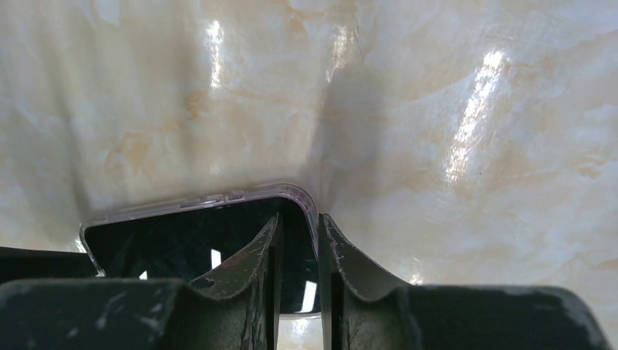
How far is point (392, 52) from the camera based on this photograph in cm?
11.9

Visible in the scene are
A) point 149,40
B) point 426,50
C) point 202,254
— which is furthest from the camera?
point 202,254

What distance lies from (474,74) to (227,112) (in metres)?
0.103

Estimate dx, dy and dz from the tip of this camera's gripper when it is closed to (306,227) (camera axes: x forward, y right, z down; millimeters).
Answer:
(5, 3, 4)

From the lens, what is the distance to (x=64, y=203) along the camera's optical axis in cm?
19.6

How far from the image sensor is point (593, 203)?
0.124m

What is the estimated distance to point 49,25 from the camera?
14.7 cm

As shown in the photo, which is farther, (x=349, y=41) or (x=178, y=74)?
(x=178, y=74)

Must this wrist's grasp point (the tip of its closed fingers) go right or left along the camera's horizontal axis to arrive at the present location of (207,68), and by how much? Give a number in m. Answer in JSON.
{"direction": "left", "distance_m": 0.041}

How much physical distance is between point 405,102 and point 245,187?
8.6cm

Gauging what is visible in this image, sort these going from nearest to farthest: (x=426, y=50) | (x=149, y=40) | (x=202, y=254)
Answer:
1. (x=426, y=50)
2. (x=149, y=40)
3. (x=202, y=254)

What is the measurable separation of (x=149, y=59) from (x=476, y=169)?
0.151m

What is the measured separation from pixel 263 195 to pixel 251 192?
10 millimetres

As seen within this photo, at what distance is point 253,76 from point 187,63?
1.23 inches

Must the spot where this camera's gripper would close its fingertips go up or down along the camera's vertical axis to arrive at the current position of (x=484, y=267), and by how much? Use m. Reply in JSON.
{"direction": "down", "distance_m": 0.022}

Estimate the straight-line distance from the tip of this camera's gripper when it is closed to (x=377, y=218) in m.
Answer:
0.036

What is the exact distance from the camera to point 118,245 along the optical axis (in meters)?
0.188

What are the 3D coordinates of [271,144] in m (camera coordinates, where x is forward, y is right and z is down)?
(0.146, -0.017, -0.015)

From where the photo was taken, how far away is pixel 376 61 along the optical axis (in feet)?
0.398

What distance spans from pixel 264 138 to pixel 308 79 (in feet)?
0.111

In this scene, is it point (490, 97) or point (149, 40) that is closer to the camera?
point (490, 97)

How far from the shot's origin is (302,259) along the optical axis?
0.540 ft

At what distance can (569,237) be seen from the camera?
132 mm

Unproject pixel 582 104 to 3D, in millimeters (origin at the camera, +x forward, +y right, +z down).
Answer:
(111, 98, -26)

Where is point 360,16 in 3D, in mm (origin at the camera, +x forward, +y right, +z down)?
(116, 19, -59)

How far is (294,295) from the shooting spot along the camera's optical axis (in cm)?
17.4
